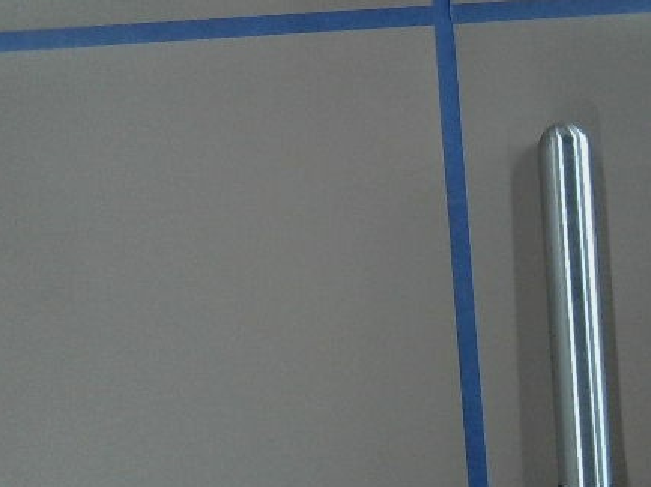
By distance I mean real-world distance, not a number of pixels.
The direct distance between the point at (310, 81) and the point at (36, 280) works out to 17 cm.
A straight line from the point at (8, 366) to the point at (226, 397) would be 11 cm long.
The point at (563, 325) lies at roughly 33 cm from the camera.
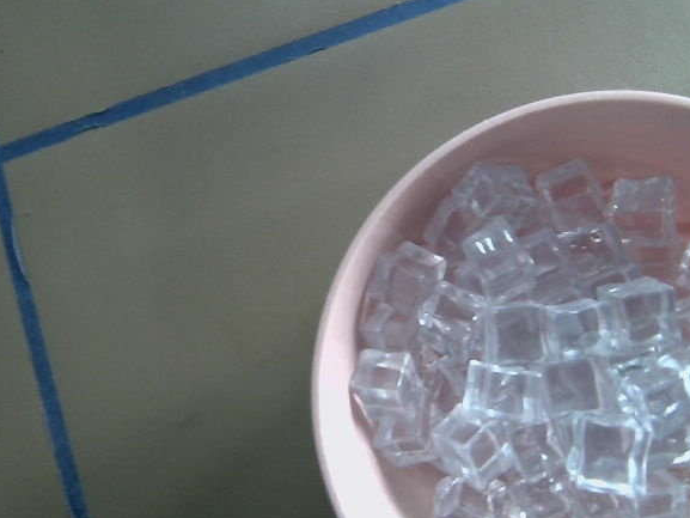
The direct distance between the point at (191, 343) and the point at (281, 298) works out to 5 cm.
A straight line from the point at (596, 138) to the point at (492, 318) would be 8 cm long.
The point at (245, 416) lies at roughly 29 cm from the camera.
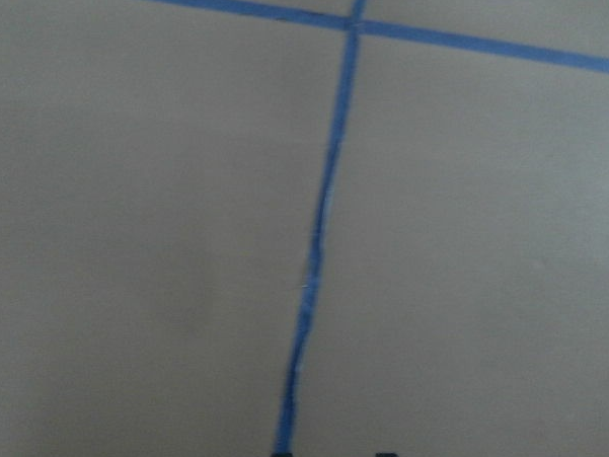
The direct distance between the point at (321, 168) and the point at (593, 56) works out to 20 cm.
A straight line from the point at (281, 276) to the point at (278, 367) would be 5 cm long.
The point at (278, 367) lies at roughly 28 cm from the camera.
